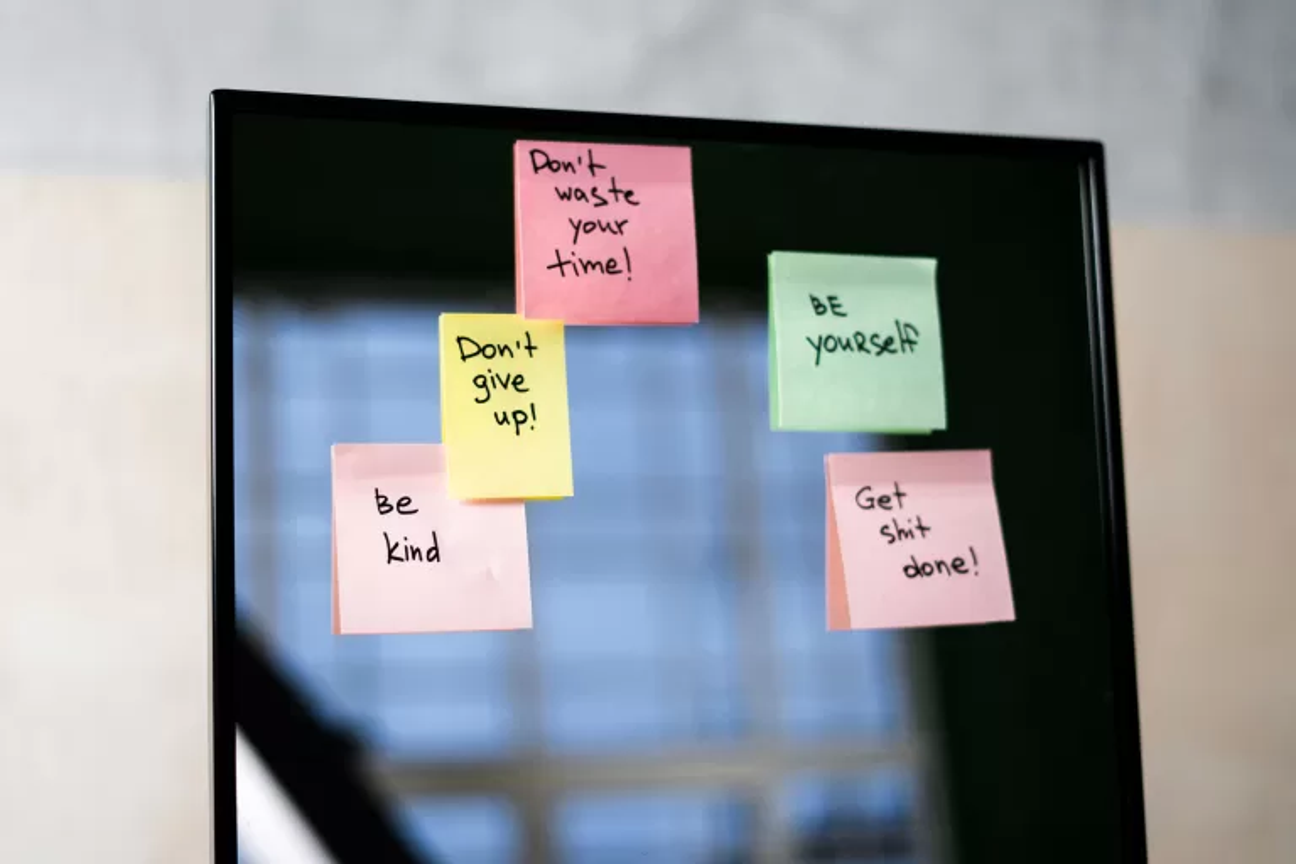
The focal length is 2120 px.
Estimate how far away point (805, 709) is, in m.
0.882
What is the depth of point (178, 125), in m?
0.897
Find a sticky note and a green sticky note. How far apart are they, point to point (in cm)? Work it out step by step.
Sticky note: pixel (421, 547), depth ≈ 84.6 cm
Green sticky note: pixel (854, 345), depth ≈ 90.6 cm
Gap across the image ≈ 19.7 cm
Depth gap = 90.6 − 84.6 = 6.0 cm
Straight-line distance = √(gap across the image² + depth gap²) = √(19.7² + 6.0²) = 20.6 cm
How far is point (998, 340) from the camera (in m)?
0.926
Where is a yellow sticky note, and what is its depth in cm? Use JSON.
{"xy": [505, 407], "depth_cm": 86.2}
